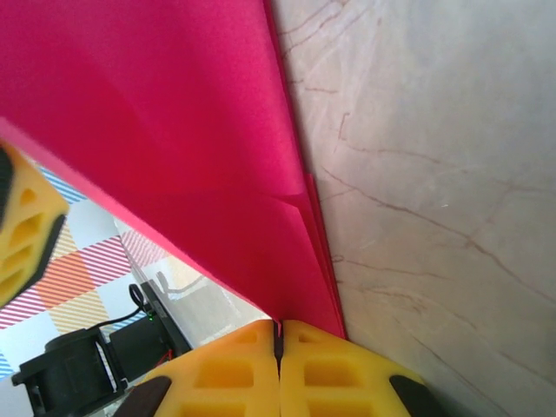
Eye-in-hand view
From the end effector fingertips to the folded pink paper at (174, 130) it is six centimetres.
